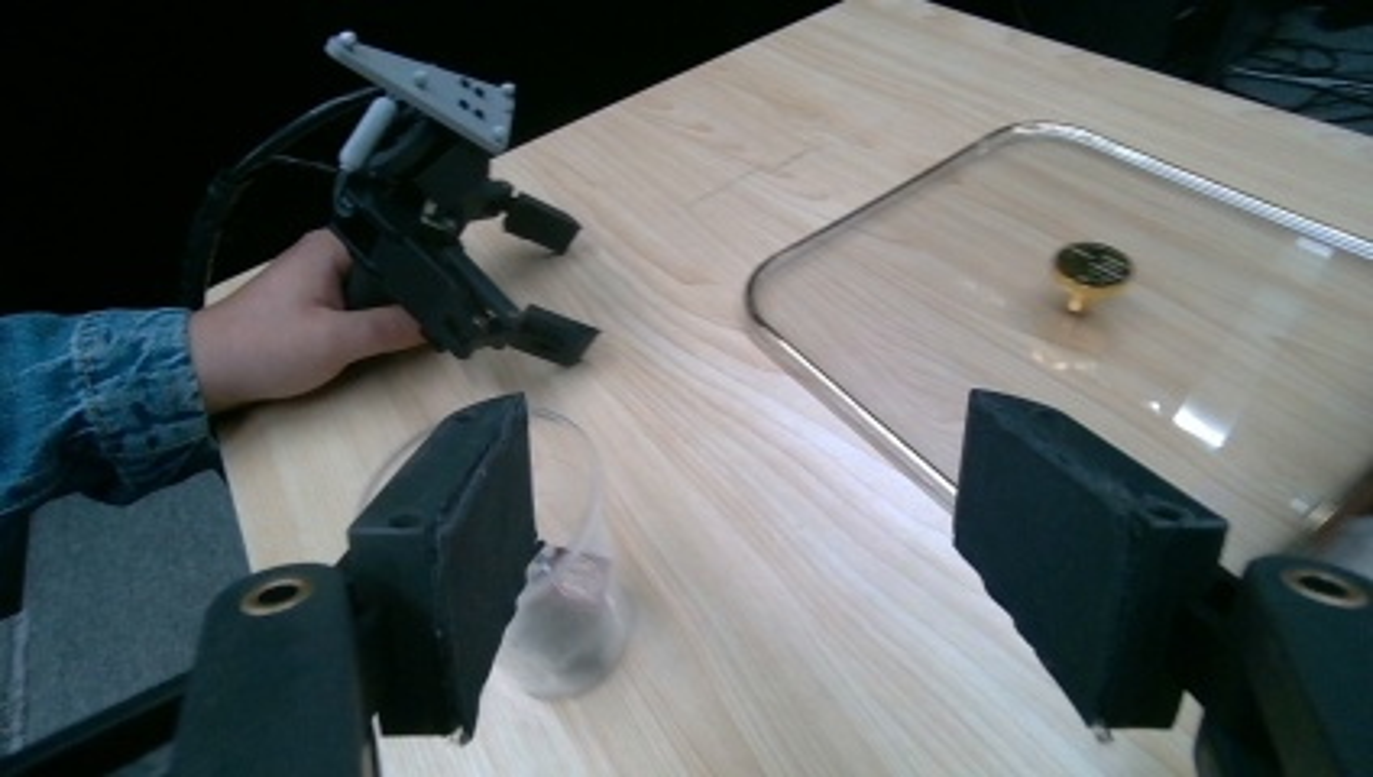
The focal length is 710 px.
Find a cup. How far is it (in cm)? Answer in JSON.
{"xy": [565, 639], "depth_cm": 22.5}
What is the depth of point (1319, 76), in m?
1.50
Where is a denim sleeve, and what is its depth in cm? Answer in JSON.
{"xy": [108, 438], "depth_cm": 31.1}
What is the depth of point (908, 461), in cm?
29.0
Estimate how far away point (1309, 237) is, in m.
0.34
